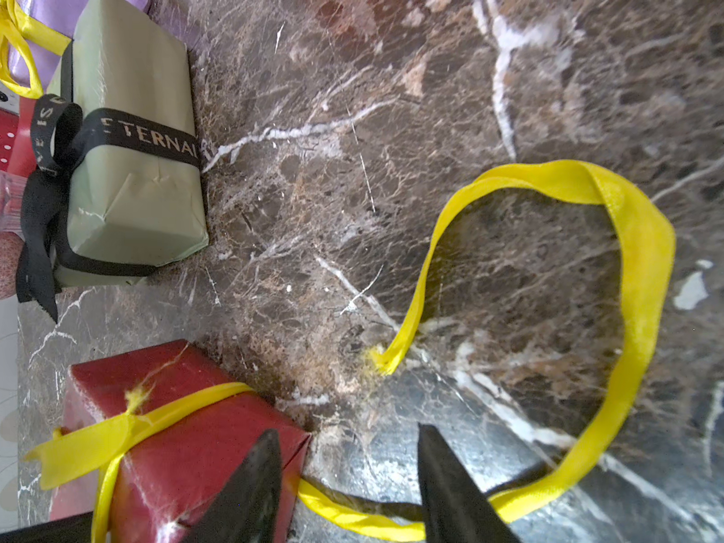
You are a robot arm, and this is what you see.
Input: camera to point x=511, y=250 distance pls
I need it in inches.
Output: 4.9 in.
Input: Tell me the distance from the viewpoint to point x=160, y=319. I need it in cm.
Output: 26.3 cm.
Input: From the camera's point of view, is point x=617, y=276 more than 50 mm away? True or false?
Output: True.
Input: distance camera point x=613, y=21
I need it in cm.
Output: 11.0 cm.
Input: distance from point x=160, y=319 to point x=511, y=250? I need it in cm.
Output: 28.0 cm.
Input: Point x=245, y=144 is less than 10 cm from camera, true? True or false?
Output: False.
